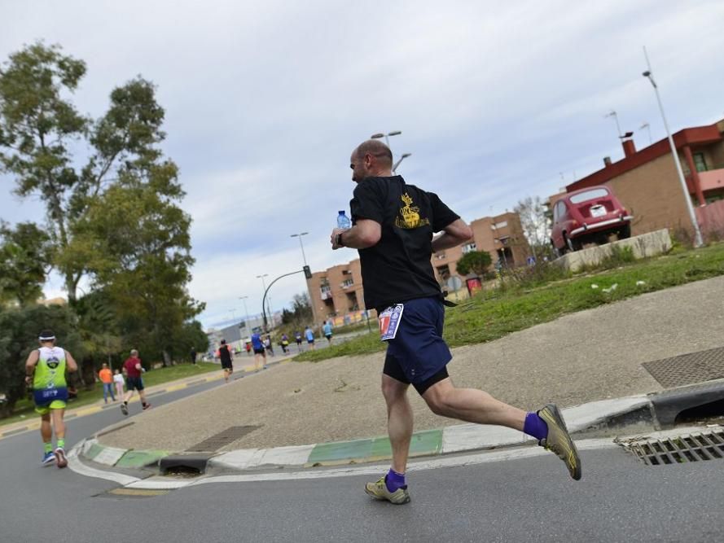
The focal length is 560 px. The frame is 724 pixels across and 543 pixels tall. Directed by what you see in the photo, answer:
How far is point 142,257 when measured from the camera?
3498cm

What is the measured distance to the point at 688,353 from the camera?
15.6ft

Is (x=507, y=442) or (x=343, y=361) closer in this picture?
(x=507, y=442)

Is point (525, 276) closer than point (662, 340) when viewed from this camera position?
No

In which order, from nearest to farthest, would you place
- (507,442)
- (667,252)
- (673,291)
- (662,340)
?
(507,442)
(662,340)
(673,291)
(667,252)

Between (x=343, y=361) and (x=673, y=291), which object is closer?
(x=673, y=291)

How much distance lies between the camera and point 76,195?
33.1 meters

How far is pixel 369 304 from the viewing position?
318cm

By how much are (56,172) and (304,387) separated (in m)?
28.7

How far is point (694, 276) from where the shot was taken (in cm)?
774

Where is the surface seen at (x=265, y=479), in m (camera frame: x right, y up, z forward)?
(-0.78, -1.67, 4.54)

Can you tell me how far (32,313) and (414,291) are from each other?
1040 inches

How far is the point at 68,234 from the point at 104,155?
19.6ft

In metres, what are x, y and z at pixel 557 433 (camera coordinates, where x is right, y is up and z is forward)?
(0.93, -0.77, 2.68)

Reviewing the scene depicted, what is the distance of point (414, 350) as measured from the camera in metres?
2.91

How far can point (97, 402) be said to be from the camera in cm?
2353

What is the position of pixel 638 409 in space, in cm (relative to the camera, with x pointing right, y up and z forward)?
(185, -92, 375)

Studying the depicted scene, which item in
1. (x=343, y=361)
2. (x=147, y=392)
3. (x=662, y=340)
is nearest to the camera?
(x=662, y=340)

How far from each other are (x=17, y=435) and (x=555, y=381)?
14.5m

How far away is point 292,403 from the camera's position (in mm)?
7458

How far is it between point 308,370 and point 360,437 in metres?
5.68

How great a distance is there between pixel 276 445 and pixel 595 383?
302 centimetres

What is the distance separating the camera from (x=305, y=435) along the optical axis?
5642 mm
